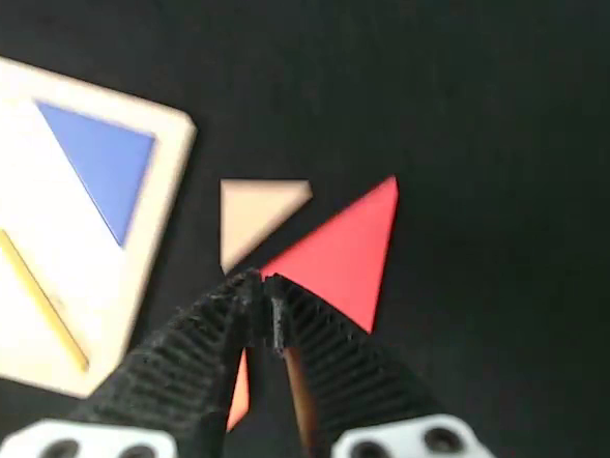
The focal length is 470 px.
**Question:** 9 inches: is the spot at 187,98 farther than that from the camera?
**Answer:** No

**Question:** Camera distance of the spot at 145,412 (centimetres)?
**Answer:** 8.3

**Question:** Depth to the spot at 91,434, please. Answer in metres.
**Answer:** 0.076

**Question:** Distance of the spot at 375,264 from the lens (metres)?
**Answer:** 0.190

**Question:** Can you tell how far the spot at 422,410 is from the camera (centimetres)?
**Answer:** 8.6

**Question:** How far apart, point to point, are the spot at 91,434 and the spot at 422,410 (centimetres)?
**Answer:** 5.6

